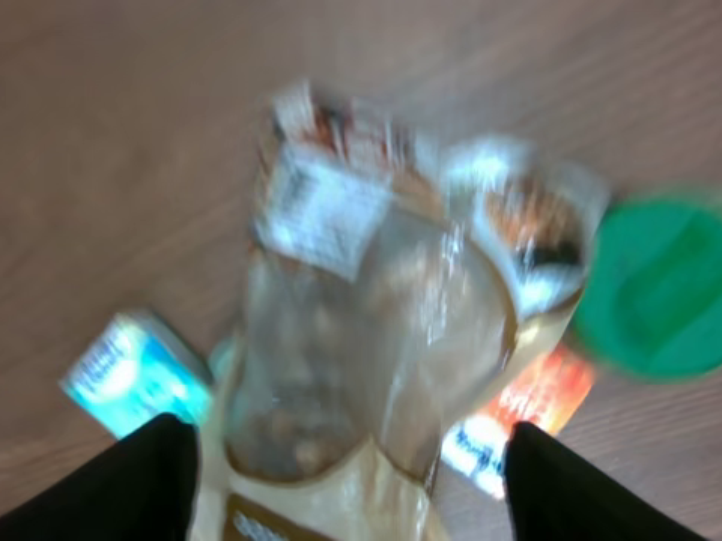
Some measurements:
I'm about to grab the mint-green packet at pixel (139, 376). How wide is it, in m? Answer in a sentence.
The breadth of the mint-green packet at pixel (139, 376) is about 0.064 meters.

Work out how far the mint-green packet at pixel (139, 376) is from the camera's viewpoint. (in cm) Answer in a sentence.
Looking through the camera, the mint-green packet at pixel (139, 376) is about 23.6 centimeters away.

